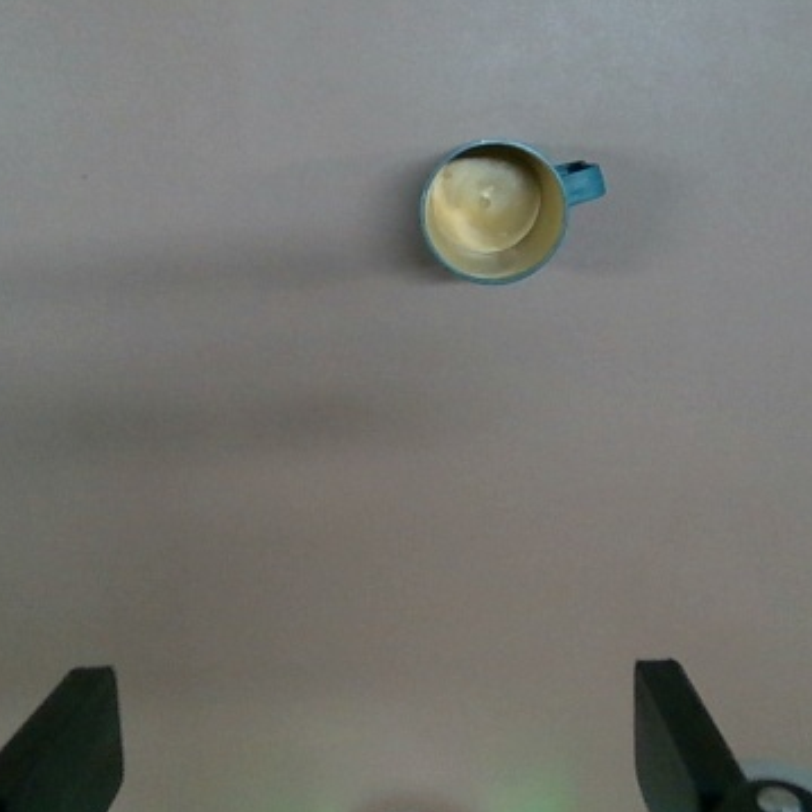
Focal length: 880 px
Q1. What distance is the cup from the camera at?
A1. 22.8 inches

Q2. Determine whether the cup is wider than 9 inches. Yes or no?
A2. no

